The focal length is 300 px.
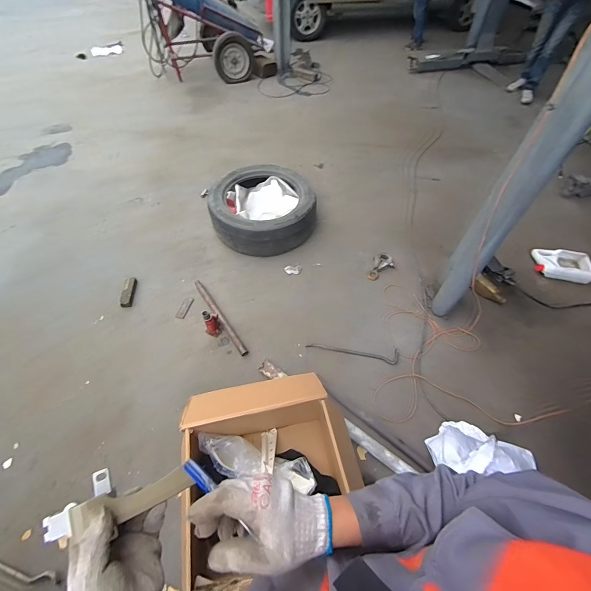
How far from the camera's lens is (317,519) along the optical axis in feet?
1.10

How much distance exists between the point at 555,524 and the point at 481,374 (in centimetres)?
157.6

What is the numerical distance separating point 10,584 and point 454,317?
2196 mm

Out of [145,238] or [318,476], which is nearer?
[318,476]

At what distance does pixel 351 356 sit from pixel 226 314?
740mm

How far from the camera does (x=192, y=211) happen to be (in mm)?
2193

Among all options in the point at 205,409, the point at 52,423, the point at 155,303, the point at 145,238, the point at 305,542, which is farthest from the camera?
the point at 145,238

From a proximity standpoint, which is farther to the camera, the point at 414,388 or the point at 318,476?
the point at 414,388

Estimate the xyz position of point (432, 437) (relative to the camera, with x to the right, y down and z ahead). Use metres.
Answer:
(0.625, 0.648, 1.370)

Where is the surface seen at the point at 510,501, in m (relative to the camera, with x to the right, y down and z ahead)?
(0.193, 0.186, 0.270)

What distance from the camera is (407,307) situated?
1749 mm

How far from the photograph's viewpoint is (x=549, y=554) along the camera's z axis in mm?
208

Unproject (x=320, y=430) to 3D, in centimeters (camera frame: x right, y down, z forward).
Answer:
(11.3, 61.5, 136.3)

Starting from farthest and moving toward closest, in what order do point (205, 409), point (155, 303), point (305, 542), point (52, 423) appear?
point (155, 303), point (52, 423), point (205, 409), point (305, 542)

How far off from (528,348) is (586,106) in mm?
1218

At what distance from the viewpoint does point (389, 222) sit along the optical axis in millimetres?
2160

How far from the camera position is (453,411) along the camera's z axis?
1411 mm

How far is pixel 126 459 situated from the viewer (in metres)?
1.28

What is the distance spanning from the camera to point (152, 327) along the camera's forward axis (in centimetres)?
167.2

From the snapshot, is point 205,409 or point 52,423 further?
point 52,423

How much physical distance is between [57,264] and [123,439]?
3.925 feet

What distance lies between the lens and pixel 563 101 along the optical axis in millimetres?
894

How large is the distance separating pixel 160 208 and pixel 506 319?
235.5 cm
